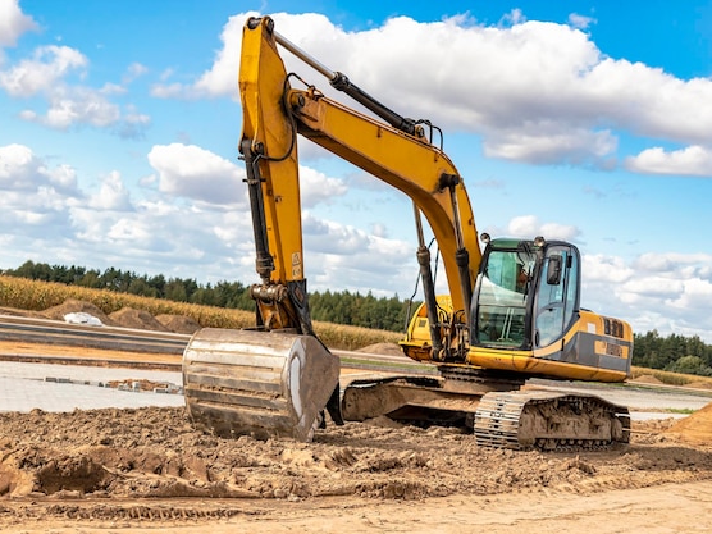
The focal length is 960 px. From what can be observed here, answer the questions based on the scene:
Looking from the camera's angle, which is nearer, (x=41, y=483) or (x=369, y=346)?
(x=41, y=483)

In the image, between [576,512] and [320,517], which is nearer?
[320,517]

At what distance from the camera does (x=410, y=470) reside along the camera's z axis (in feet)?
33.7

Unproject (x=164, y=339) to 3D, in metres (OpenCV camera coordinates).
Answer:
(-7.40, 2.82, 37.29)

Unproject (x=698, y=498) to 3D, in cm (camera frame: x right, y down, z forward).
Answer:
(395, 267, 1106)

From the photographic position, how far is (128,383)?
1857cm

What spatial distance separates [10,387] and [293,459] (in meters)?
7.79

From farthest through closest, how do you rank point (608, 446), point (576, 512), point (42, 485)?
point (608, 446)
point (576, 512)
point (42, 485)

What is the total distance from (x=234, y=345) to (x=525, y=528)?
4.19m

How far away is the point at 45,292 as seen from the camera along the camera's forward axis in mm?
47112

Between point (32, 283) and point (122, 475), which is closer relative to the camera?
point (122, 475)

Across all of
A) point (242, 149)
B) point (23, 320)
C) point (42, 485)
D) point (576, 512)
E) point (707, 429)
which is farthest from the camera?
point (23, 320)

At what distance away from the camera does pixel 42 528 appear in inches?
255

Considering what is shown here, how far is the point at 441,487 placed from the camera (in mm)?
9547

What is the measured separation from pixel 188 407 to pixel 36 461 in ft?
11.0

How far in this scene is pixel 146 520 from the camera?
7.07 m

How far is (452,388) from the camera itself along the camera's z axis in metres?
14.7

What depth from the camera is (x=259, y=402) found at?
10643 millimetres

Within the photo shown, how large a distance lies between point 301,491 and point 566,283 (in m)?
6.95

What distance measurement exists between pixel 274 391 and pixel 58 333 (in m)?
23.5

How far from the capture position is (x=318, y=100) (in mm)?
11864

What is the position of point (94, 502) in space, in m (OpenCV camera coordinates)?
(-2.02, 1.82, 7.44)

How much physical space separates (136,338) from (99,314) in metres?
11.0
